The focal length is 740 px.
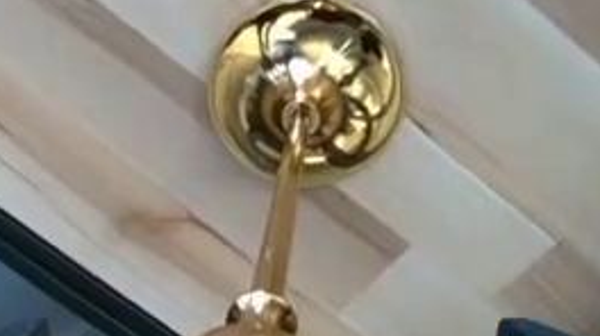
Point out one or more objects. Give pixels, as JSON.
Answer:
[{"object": "tall gold candle stick holder", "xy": [271, 241]}]

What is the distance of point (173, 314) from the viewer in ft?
1.030

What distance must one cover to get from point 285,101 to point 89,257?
11.1cm

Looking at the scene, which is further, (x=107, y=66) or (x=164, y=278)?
(x=164, y=278)

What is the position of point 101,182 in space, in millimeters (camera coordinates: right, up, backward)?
(-80, -6, -289)

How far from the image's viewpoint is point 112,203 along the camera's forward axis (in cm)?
29.2

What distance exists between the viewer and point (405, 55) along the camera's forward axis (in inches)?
10.42

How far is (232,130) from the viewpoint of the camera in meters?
0.271

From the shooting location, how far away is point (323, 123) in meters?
0.263

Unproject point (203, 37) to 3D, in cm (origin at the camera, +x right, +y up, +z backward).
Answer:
(-3.5, 4.6, -26.4)

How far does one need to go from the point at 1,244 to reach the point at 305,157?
0.136 metres

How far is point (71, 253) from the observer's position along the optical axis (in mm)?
303

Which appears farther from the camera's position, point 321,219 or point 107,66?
point 321,219

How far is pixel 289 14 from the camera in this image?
25.8cm

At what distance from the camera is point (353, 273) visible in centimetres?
30.0

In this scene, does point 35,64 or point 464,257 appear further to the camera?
point 464,257

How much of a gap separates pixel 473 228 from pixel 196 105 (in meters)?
0.115
